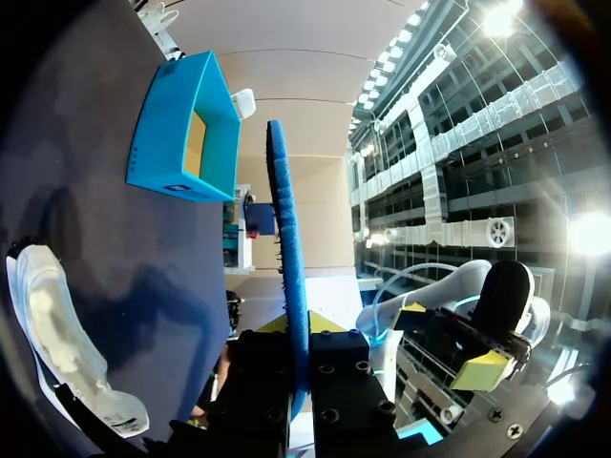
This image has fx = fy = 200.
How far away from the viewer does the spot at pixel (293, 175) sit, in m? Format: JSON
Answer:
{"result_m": 2.583}
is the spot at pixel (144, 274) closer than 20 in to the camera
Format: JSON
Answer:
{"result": true}
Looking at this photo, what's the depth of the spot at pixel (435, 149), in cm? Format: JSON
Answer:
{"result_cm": 365.6}
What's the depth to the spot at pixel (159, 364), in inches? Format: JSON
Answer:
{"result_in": 12.1}
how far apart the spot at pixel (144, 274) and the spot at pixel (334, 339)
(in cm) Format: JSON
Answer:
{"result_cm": 43.8}
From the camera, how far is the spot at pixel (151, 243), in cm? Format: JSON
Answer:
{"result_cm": 36.2}
